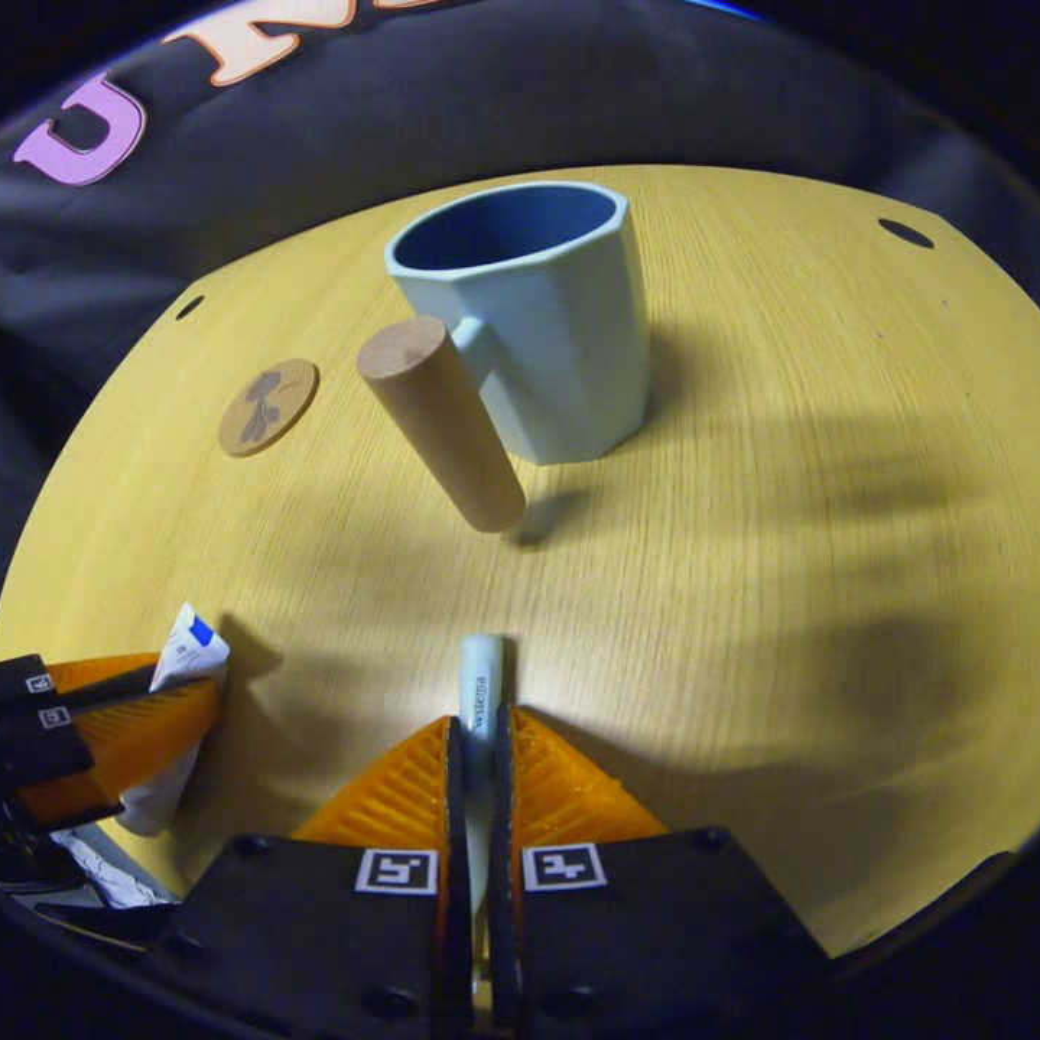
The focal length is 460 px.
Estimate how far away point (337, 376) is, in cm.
26.1
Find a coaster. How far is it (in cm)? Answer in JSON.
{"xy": [267, 408], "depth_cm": 26.7}
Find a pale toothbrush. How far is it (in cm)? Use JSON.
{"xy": [480, 691], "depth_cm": 13.9}
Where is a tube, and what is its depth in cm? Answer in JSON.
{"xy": [188, 652], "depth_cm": 17.3}
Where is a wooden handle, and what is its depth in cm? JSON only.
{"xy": [441, 422], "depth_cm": 10.2}
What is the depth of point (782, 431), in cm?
15.3
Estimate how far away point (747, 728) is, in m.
0.115
